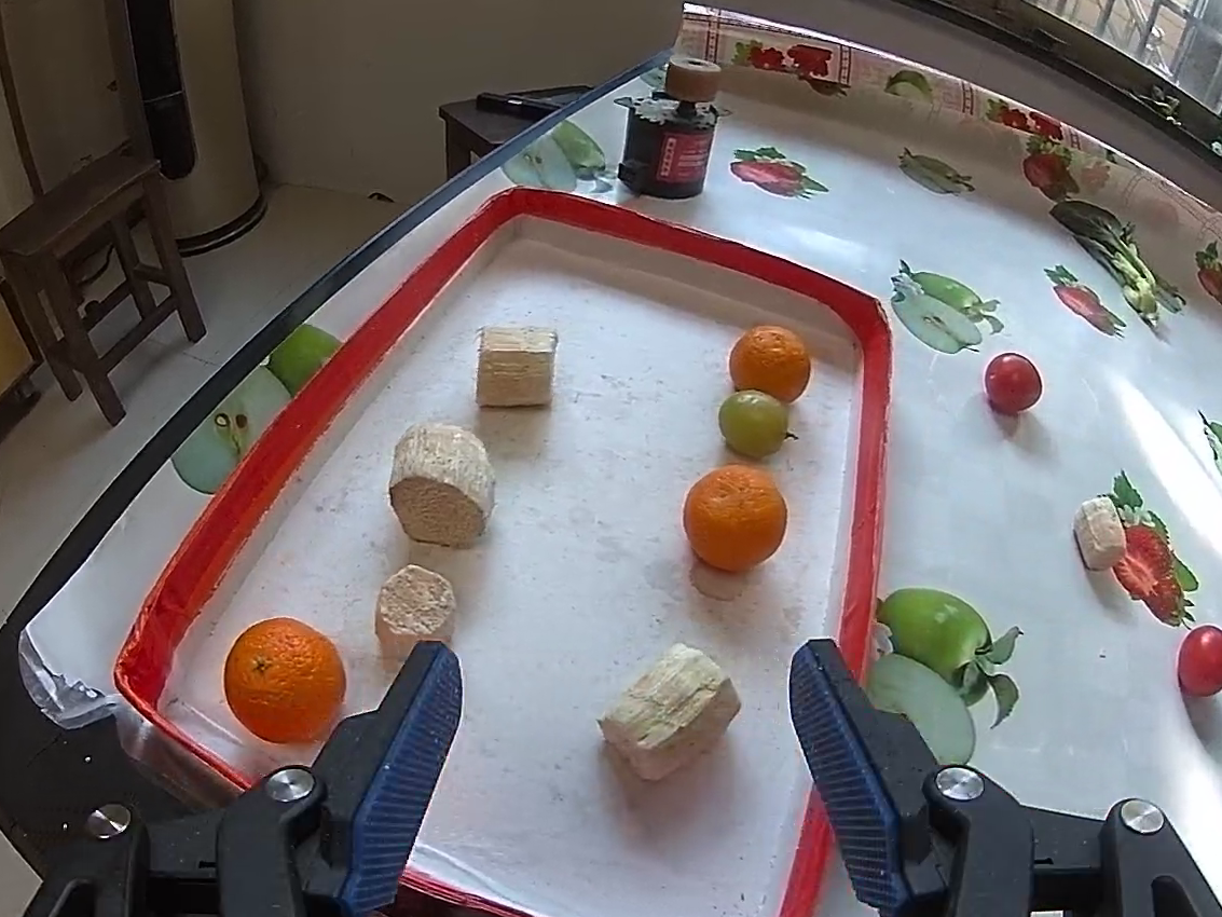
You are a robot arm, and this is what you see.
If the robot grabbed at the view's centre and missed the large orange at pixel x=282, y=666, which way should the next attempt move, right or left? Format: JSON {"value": "left"}
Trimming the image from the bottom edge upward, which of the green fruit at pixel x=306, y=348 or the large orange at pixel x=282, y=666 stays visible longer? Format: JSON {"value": "the green fruit"}
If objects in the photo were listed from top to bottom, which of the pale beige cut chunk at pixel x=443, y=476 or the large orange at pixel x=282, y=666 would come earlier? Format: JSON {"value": "the pale beige cut chunk"}
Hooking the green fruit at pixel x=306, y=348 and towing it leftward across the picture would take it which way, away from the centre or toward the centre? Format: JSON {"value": "away from the centre"}
